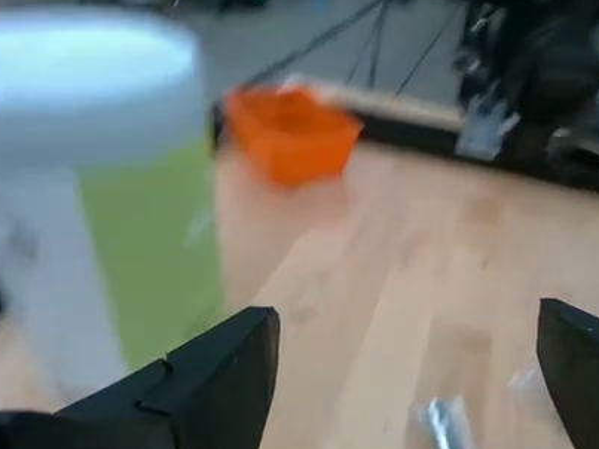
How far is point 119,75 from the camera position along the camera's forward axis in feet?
0.617

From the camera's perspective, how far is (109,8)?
162.68 inches

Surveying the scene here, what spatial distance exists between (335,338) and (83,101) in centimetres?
24.7

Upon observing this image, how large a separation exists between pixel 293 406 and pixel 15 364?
0.186m

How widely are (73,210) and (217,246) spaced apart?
0.083 m

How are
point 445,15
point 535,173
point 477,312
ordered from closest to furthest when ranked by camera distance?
point 477,312, point 535,173, point 445,15

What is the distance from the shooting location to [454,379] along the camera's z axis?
328 mm

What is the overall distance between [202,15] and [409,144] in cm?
413.8

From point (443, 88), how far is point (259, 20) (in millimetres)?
2001

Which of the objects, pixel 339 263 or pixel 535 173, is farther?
pixel 535 173

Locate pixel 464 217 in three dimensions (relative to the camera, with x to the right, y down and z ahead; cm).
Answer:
(17.5, -0.7, 49.3)

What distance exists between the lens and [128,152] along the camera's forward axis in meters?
0.192

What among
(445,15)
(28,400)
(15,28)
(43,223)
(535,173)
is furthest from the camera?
(445,15)

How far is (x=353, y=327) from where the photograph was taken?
14.58 inches

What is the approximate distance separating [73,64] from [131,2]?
4.556 meters

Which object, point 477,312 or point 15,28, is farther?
point 477,312

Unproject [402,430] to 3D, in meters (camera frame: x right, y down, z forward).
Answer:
(0.066, 0.131, 0.299)

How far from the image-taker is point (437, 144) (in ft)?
1.954

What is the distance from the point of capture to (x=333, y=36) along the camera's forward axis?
12.967 feet

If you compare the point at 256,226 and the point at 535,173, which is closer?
the point at 256,226

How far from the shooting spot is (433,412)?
30.5 centimetres

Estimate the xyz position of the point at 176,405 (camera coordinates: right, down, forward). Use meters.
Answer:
(-0.015, 0.023, 0.063)

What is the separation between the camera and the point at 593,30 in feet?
1.559
